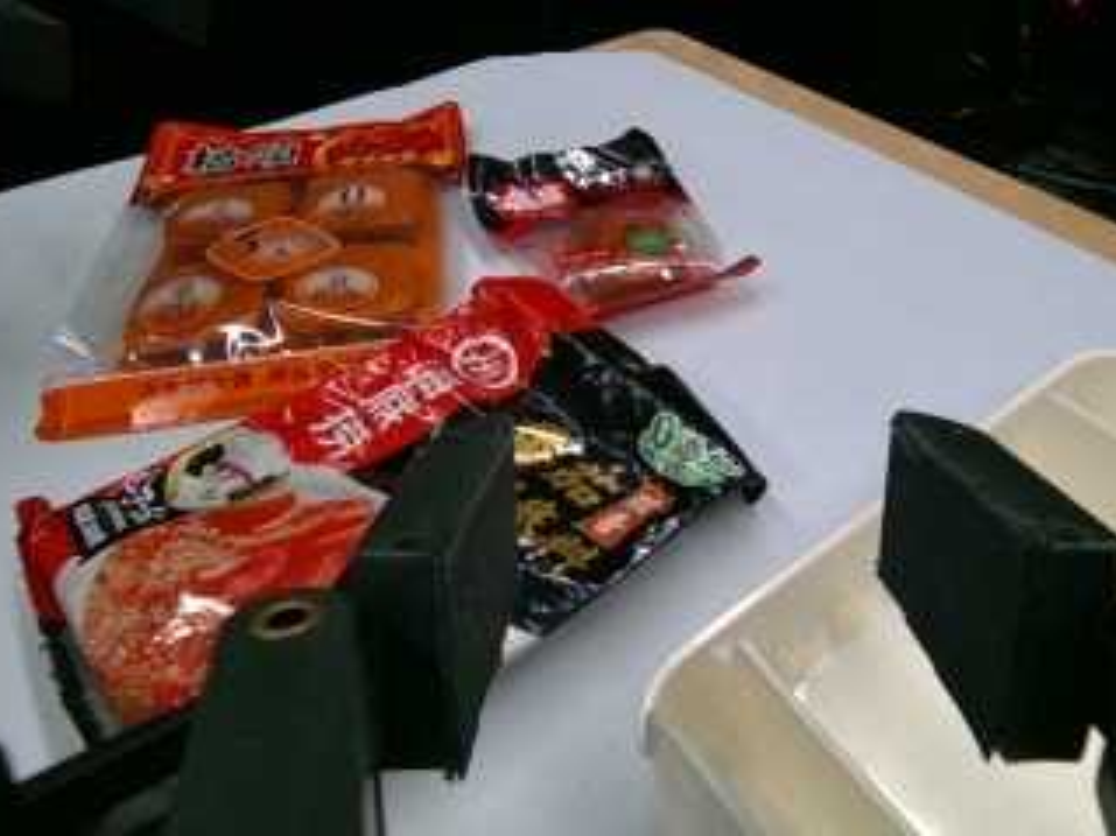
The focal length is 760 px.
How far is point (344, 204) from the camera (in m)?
0.403
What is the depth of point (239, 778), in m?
0.049
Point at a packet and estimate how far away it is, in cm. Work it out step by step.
Location: (267, 267)
Opposite edges: (85, 283), (441, 257)
Size in the image = √((441 − 85)² + (283 − 257)²) = 357 px
Actual size ≈ 17.3 cm
Depth = focal length × actual size ÷ size in the image = 760 × 17.3 ÷ 357 = 36.8 cm
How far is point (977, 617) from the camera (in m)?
0.078
